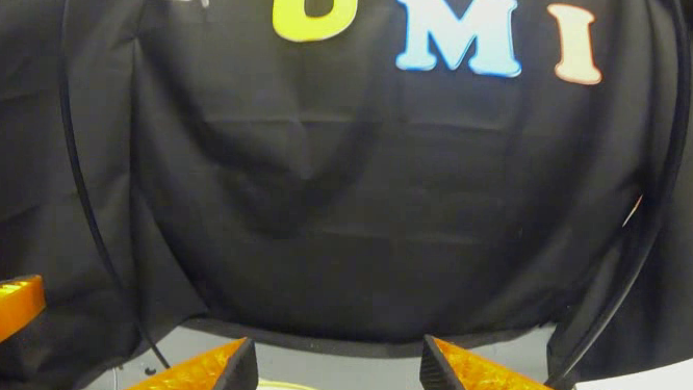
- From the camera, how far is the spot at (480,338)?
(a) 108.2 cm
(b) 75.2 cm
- a
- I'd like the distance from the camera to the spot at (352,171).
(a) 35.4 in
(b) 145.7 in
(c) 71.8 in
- a
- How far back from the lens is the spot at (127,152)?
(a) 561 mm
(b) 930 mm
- b
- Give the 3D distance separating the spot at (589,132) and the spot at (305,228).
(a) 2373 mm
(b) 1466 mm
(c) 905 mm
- c
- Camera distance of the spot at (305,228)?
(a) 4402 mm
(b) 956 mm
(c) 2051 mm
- b
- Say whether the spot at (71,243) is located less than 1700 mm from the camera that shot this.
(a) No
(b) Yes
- b
